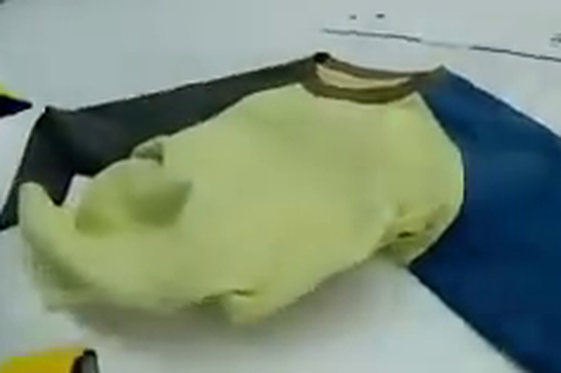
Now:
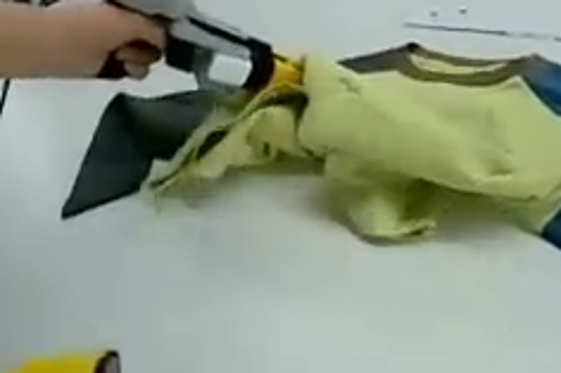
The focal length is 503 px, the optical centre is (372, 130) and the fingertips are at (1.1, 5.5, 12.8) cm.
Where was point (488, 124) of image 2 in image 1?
[374, 148]
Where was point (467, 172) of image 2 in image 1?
[344, 202]
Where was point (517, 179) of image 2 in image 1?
[392, 212]
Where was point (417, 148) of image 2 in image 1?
[300, 174]
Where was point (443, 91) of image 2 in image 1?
[338, 109]
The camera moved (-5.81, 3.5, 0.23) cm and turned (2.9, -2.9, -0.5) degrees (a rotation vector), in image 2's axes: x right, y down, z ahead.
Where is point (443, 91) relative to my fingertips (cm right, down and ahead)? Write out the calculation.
In image 1: (338, 109)
Lens distortion: small
Corrected for the turn = (338, 109) rotated by (-2.9, 2.9, 0.5) degrees = (364, 134)
Shift in x = 364 - 443 = -79 px
Pixels from centre = 364 - 372 = -8 px
Depth = (focal length * move right - pixels from centre * move ahead) / shift = (503 * (-5.81) - (-8) * 0.23) / (-79) = (-2922.43 - (-1.84)) / (-79) = -2920.59 / (-79) = 37.0 cm
Right of the camera = (x - centre x) * depth / focal length = (443 - 372) * 37.0 / 503 = 5.2 cm
Down from the camera = (y - centre y) * depth / focal length = (91 - 130) * 37.0 / 503 = -2.9 cm
Offset = (right, down, depth) - fingertips = (5.2, -2.9, 37.0) - (1.1, 5.5, 12.8) = (4.1, -8.4, 24.2) cm
Between the fingers? no
